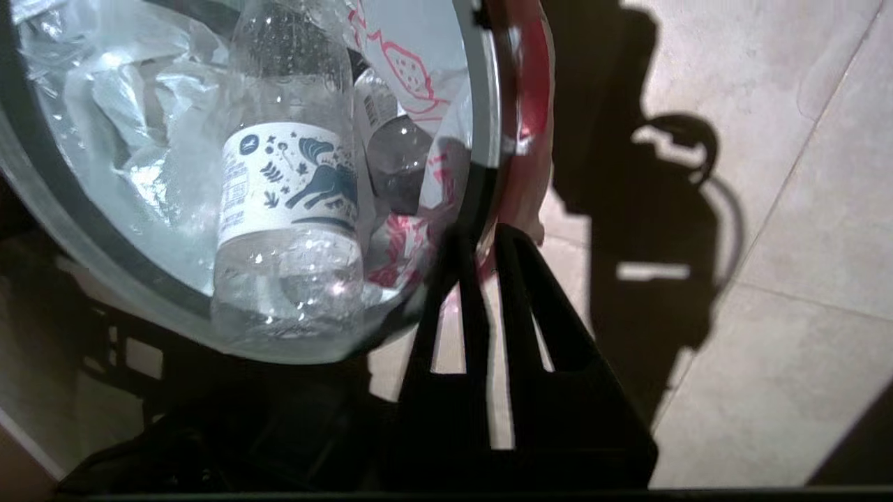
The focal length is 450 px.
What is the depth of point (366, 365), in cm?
61.1
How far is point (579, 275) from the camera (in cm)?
47.6
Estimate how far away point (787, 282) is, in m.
0.426
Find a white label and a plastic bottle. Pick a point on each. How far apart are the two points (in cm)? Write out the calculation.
White label: pixel (289, 175), depth ≈ 19.3 cm
Plastic bottle: pixel (287, 307), depth ≈ 21.1 cm
Difference across the image ≈ 6.0 cm
Depth difference = 21.1 - 19.3 = 1.8 cm
Straight-line distance = sqrt(difference across the image^2 + depth difference^2) = sqrt(6.0^2 + 1.8^2) = 6.3 cm
